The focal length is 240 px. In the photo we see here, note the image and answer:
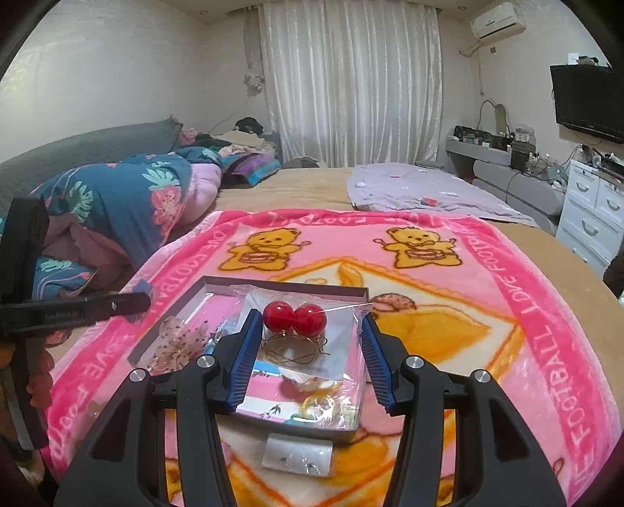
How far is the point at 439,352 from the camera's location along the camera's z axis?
27.1 centimetres

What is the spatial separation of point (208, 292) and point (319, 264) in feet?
0.763

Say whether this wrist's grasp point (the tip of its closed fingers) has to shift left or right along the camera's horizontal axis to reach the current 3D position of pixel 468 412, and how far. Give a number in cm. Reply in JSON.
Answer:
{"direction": "right", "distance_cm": 5.1}

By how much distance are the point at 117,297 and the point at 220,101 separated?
2.983 m

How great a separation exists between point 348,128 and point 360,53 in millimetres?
954

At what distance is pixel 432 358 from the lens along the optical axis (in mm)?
264

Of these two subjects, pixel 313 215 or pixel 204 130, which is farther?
pixel 204 130

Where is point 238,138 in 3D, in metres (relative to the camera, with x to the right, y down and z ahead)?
(-0.708, -1.165, 2.095)

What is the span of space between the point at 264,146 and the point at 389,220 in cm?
191.4

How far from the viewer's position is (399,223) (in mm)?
643

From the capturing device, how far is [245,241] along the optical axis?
2.031 feet

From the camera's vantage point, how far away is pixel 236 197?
1106 millimetres

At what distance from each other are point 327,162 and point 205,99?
1715 millimetres

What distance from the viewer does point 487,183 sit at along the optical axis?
166.0 centimetres

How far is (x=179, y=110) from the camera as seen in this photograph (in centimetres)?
184.1

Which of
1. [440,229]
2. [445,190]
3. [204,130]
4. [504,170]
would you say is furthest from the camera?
[204,130]

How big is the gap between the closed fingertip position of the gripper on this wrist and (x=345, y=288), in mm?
244

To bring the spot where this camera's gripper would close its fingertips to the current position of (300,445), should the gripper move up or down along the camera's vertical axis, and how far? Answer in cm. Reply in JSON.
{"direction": "down", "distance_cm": 14.6}

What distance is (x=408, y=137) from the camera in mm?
2336

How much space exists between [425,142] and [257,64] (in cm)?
216.8

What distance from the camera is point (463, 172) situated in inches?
89.47

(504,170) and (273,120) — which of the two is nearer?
(504,170)

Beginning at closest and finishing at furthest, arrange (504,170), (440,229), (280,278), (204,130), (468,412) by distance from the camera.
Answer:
(468,412)
(280,278)
(440,229)
(504,170)
(204,130)

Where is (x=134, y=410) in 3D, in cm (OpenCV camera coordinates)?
(-5.3, 4.6, 4.6)

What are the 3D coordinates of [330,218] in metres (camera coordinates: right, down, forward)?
(0.062, -0.110, 0.701)

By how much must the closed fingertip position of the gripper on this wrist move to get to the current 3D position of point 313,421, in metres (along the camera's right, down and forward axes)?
(0.003, 0.134, 0.076)

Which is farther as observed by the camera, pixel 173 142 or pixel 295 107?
pixel 295 107
